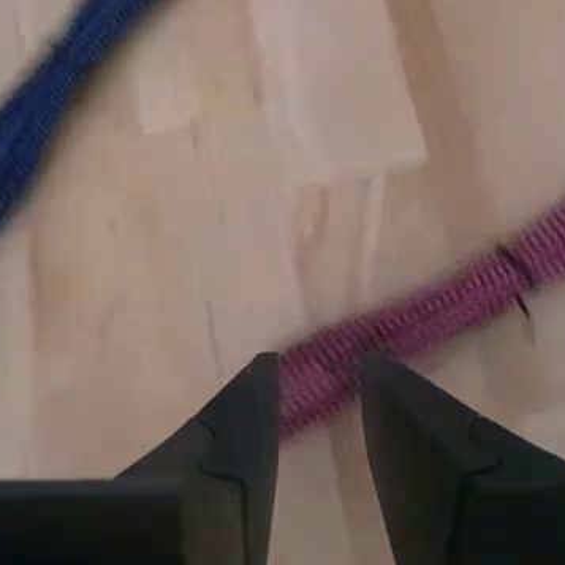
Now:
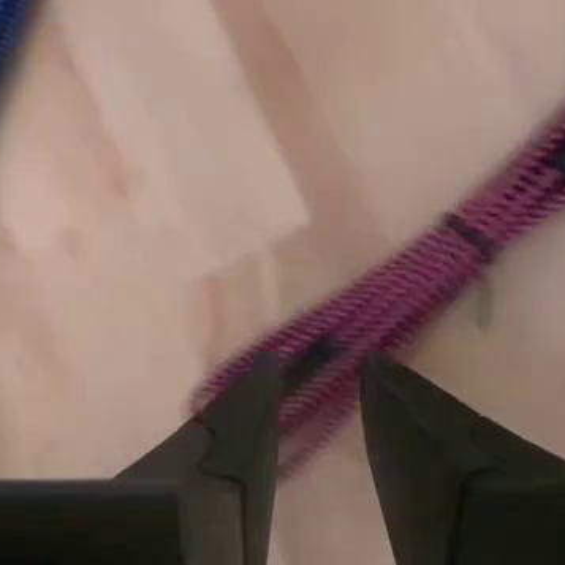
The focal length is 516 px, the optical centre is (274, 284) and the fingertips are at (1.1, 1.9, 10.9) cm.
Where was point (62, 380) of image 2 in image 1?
[151, 251]
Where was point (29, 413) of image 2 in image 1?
[106, 276]
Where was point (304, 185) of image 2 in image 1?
[429, 131]
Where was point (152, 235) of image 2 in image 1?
[277, 138]
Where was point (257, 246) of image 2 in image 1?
[372, 170]
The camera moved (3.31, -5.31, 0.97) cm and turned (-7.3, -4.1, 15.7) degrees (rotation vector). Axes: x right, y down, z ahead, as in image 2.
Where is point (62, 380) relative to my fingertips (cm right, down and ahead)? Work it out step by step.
Same point in image 1: (151, 251)
Lens distortion: small
Corrected for the turn = (151, 251) rotated by (7.3, 4.1, -15.7) degrees = (175, 216)
Parallax in y = 216 - 380 = -164 px
Pixels from centre = 216 - 284 = -68 px
Depth = (focal length * move down - pixels from centre * move ahead) / parallax = (516 * (-5.31) - (-68) * 0.97) / (-164) = (-2739.96 - (-65.96)) / (-164) = -2674 / (-164) = 16.3 cm
Right of the camera = (x - centre x) * depth / focal length = (62 - 274) * 16.3 / 516 = -6.7 cm
Down from the camera = (y - centre y) * depth / focal length = (380 - 284) * 16.3 / 516 = 3.0 cm
From the fingertips = (right, down, depth) - fingertips = (-6.7, 3.0, 16.3) - (1.1, 1.9, 10.9) = (-7.8, 1.1, 5.4) cm
Between the fingers? no
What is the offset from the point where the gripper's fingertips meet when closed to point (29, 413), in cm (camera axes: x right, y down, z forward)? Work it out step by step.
Same point in image 1: (106, 276)
Lens distortion: small
Corrected for the turn = (106, 276) rotated by (7.3, 4.1, -15.7) degrees = (140, 252)
Parallax in y = 252 - 413 = -161 px
Pixels from centre = 252 - 284 = -32 px
Depth = (focal length * move down - pixels from centre * move ahead) / parallax = (516 * (-5.31) - (-32) * 0.97) / (-161) = (-2739.96 - (-31.04)) / (-161) = -2708.92 / (-161) = 16.8 cm
Right of the camera = (x - centre x) * depth / focal length = (29 - 274) * 16.8 / 516 = -8.0 cm
Down from the camera = (y - centre y) * depth / focal length = (413 - 284) * 16.8 / 516 = 4.2 cm
From the fingertips = (right, down, depth) - fingertips = (-8.0, 4.2, 16.8) - (1.1, 1.9, 10.9) = (-9.1, 2.3, 5.9) cm
Between the fingers? no
